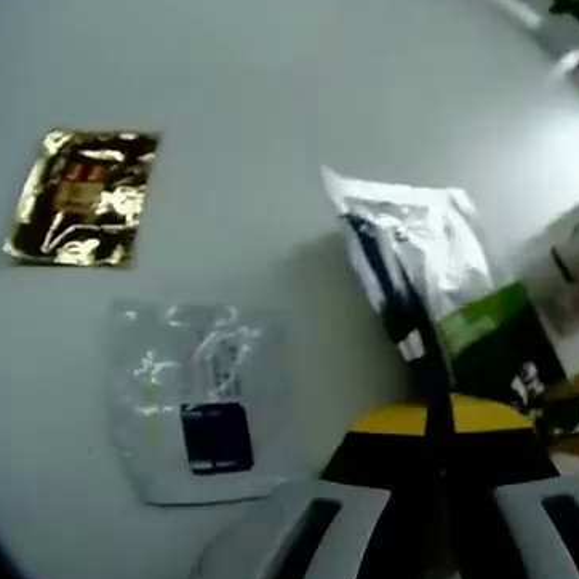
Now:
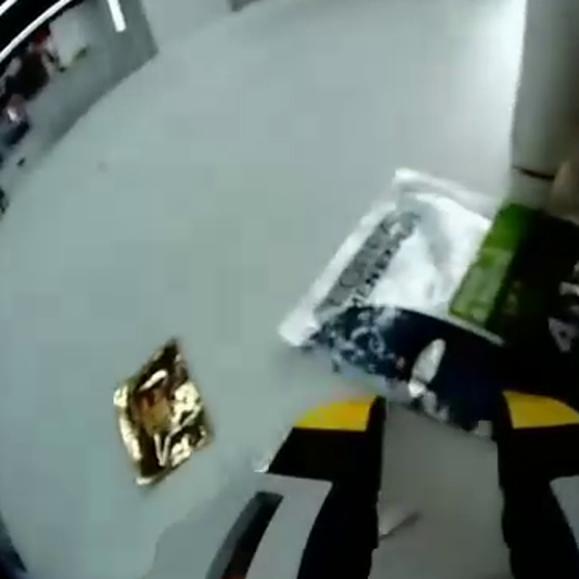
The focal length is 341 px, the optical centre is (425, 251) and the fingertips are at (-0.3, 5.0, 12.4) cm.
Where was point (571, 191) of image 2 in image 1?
[573, 300]
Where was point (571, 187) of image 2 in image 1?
[575, 298]
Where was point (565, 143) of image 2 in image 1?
out of view
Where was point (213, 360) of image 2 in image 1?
[182, 190]
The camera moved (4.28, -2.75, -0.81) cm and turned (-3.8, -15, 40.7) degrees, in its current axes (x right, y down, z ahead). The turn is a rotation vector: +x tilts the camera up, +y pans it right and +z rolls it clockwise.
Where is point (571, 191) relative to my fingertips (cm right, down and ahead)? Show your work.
In image 1: (573, 300)
Lens distortion: significant, but it mostly cancels in the depth
Corrected for the turn = (573, 300) rotated by (3.8, 15, -40.7) degrees = (676, 124)
Parallax in x = 676 - 571 = 105 px
Pixels from centre = 676 - 425 = 251 px
Depth = (focal length · move right - pixels from centre · move ahead) / parallax = (341 · 4.28 - 251 · (-0.81)) / 105 = (1459.48 - (-203.31)) / 105 = 1662.79 / 105 = 15.8 cm
Right of the camera ≈ 7.3 cm
Down from the camera ≈ -3.0 cm
Offset = (right, down, depth) - fingertips = (7.3, -3.0, 15.8) - (-0.3, 5.0, 12.4) = (7.6, -8.0, 3.4) cm
Between the fingers? no
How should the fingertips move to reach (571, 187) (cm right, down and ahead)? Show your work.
In image 1: (575, 298)
Lens distortion: significant, but it mostly cancels in the depth
Corrected for the turn = (575, 298) rotated by (3.8, 15, -40.7) degrees = (676, 121)
Parallax in x = 676 - 571 = 105 px
Pixels from centre = 676 - 425 = 251 px
Depth = (focal length · move right - pixels from centre · move ahead) / parallax = (341 · 4.28 - 251 · (-0.81)) / 105 = (1459.48 - (-203.31)) / 105 = 1662.79 / 105 = 15.8 cm
Right of the camera ≈ 7.3 cm
Down from the camera ≈ -3.2 cm
Offset = (right, down, depth) - fingertips = (7.3, -3.2, 15.8) - (-0.3, 5.0, 12.4) = (7.6, -8.2, 3.4) cm
Between the fingers? no
